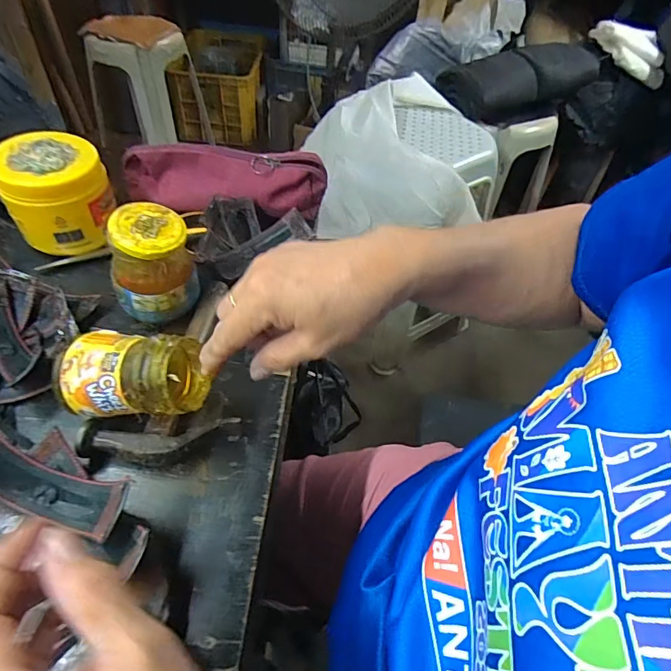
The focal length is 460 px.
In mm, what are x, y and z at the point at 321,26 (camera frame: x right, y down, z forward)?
(-35, -770, 1148)

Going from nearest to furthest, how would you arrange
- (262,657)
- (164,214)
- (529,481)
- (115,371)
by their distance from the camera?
(529,481) < (115,371) < (164,214) < (262,657)

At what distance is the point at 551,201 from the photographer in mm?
1710

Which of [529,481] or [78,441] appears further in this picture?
[78,441]

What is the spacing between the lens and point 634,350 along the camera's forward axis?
0.189 m

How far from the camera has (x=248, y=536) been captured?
0.320 meters

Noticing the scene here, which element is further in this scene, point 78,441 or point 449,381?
point 449,381

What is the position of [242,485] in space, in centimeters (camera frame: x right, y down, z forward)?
(-6.9, 11.2, 34.3)

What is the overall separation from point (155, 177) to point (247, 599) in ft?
1.482

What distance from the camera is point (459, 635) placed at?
23.4cm

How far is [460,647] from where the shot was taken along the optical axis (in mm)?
232

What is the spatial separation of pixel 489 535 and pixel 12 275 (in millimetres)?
437

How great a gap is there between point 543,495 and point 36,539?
0.208 meters

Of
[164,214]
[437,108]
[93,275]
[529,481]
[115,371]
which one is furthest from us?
[437,108]

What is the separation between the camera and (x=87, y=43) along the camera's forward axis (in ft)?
4.545

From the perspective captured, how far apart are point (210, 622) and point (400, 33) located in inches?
60.76

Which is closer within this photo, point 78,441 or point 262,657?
point 78,441

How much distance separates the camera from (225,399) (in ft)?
1.269

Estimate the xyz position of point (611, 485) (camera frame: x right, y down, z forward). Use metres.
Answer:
(0.106, 0.057, 0.176)

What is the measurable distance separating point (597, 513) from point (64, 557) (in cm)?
20.8

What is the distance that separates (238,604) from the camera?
0.964ft

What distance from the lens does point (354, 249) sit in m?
0.270

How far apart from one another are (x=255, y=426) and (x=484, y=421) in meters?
0.377
